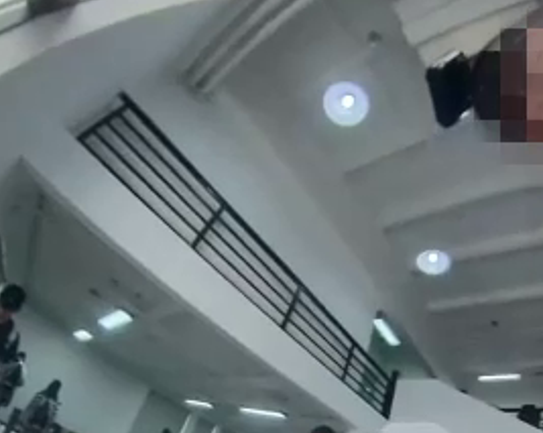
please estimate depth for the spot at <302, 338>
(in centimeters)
The depth is 397.7 centimeters.

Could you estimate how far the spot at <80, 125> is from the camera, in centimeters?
That's 303.2 centimeters.

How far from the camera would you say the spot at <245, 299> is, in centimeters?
Around 334.7 centimeters.

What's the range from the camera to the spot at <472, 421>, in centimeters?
It's 334.7 centimeters away.

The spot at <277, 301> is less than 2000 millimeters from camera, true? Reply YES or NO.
NO

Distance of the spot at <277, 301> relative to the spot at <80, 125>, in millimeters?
It comes to 3053 millimeters.

